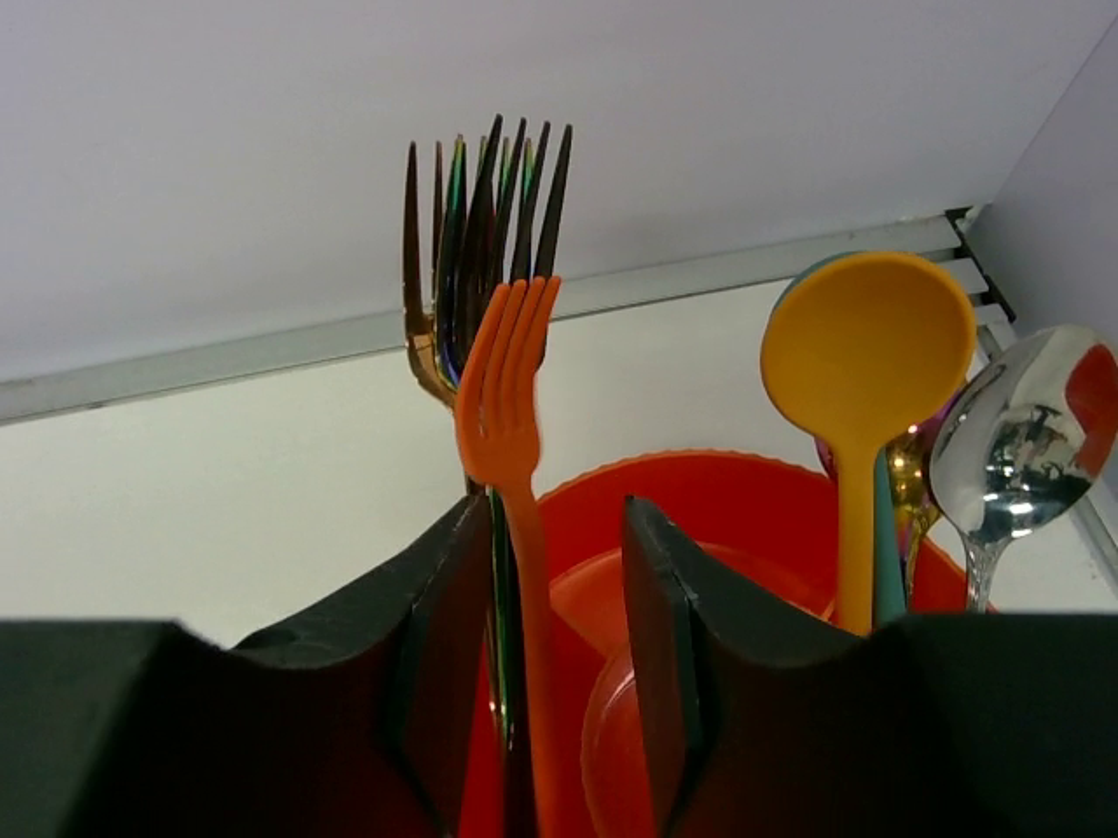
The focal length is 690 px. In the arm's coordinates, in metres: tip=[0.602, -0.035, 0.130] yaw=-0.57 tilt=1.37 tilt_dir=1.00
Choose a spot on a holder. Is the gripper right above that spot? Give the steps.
Holder: at (734, 507)
Going straight down, the gripper lands at: (554, 521)
Gap right in the image ≈ 0.050 m
Gap up in the image ≈ 0.020 m
Image right, in the arm's axes = (cos(yaw), sin(yaw)) = (cos(-0.57), sin(-0.57)) = (0.842, -0.540)
Image up, in the arm's axes = (-sin(yaw), cos(yaw)) = (0.540, 0.842)
Move = gap right × image right + gap up × image up = 0.050 × (0.842, -0.540) + 0.020 × (0.540, 0.842) = (0.053, -0.010) m
New position = tip + move = (0.602, -0.035) + (0.053, -0.010) = (0.655, -0.045) m
Length of the move = √(0.053² + (-0.010)²) = 0.054 m
Lined up (within 0.02 m)? 0.054 ≥ 0.02, so no
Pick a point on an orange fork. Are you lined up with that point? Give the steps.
Orange fork: at (509, 402)
Going straight down, the gripper lands at: (554, 521)
Gap right in the image ≈ -0.009 m
Gap up in the image ≈ 0.019 m
Image right, in the arm's axes = (cos(yaw), sin(yaw)) = (cos(-0.57), sin(-0.57)) = (0.842, -0.540)
Image up, in the arm's axes = (-sin(yaw), cos(yaw)) = (0.540, 0.842)
Move = gap right × image right + gap up × image up = -0.009 × (0.842, -0.540) + 0.019 × (0.540, 0.842) = (0.003, 0.021) m
New position = tip + move = (0.602, -0.035) + (0.003, 0.021) = (0.605, -0.014) m
Length of the move = √(0.003² + 0.021²) = 0.021 m
Lined up (within 0.02 m)? 0.021 ≥ 0.02, so no
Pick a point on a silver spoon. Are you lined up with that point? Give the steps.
Silver spoon: at (1022, 439)
Going straight down, the gripper lands at: (554, 521)
Gap right in the image ≈ 0.093 m
Gap up in the image ≈ 0.006 m
Image right, in the arm's axes = (cos(yaw), sin(yaw)) = (cos(-0.57), sin(-0.57)) = (0.842, -0.540)
Image up, in the arm's axes = (-sin(yaw), cos(yaw)) = (0.540, 0.842)
Move = gap right × image right + gap up × image up = 0.093 × (0.842, -0.540) + 0.006 × (0.540, 0.842) = (0.082, -0.045) m
New position = tip + move = (0.602, -0.035) + (0.082, -0.045) = (0.684, -0.080) m
Length of the move = √(0.082² + (-0.045)²) = 0.094 m
Lined up (within 0.02 m)? 0.094 ≥ 0.02, so no
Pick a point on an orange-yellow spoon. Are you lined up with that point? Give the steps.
Orange-yellow spoon: at (869, 358)
Going straight down, the gripper lands at: (554, 521)
Gap right in the image ≈ 0.063 m
Gap up in the image ≈ 0.022 m
Image right, in the arm's axes = (cos(yaw), sin(yaw)) = (cos(-0.57), sin(-0.57)) = (0.842, -0.540)
Image up, in the arm's axes = (-sin(yaw), cos(yaw)) = (0.540, 0.842)
Move = gap right × image right + gap up × image up = 0.063 × (0.842, -0.540) + 0.022 × (0.540, 0.842) = (0.065, -0.015) m
New position = tip + move = (0.602, -0.035) + (0.065, -0.015) = (0.667, -0.050) m
Length of the move = √(0.065² + (-0.015)²) = 0.067 m
Lined up (within 0.02 m)? 0.067 ≥ 0.02, so no
